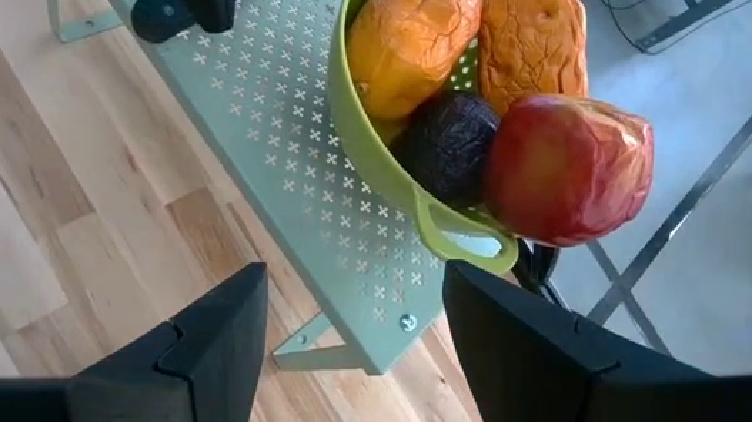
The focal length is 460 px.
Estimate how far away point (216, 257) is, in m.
0.367
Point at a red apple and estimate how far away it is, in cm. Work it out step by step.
Location: (570, 168)
Endpoints: (555, 245), (584, 99)
Size in pixels = √((584 - 555)² + (245 - 99)²) = 149 px
Actual size ≈ 5.7 cm
Depth = focal length × actual size / size in pixels = 460 × 5.7 / 149 = 17.6 cm
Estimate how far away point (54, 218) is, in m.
0.326
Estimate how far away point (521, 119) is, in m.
0.180
